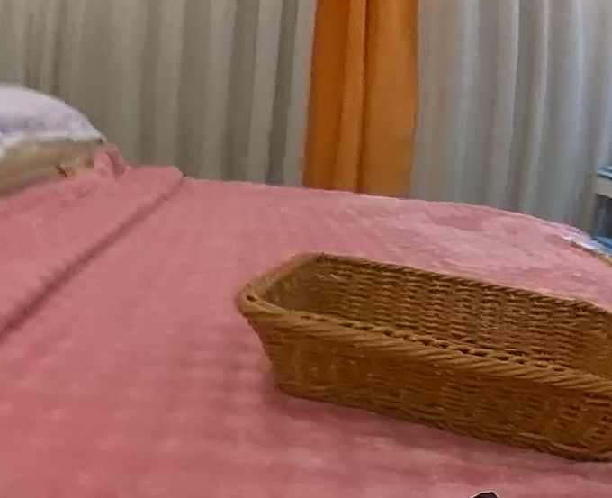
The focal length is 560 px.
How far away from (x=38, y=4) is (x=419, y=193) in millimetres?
1720

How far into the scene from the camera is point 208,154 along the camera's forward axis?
2.083 meters

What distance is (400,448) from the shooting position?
0.302m

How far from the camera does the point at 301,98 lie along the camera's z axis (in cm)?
206.2

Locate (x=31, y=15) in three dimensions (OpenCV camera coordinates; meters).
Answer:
(-1.060, -1.003, 1.926)

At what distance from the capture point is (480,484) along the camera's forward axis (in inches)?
10.71

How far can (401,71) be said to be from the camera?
2.086 meters

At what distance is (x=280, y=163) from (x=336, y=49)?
1.649 ft

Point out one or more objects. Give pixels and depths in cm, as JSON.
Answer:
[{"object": "wicker basket", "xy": [454, 350], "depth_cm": 29.8}]

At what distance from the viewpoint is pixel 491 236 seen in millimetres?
1092

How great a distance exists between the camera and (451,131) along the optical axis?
7.058ft

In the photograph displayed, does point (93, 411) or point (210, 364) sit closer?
point (93, 411)

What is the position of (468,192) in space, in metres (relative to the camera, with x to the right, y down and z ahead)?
(0.664, -0.246, 2.204)

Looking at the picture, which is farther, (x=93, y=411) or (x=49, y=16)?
(x=49, y=16)

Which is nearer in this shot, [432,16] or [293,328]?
[293,328]

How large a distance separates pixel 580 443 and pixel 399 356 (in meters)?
0.132

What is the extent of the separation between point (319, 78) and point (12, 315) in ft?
6.006

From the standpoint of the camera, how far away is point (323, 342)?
0.321 meters
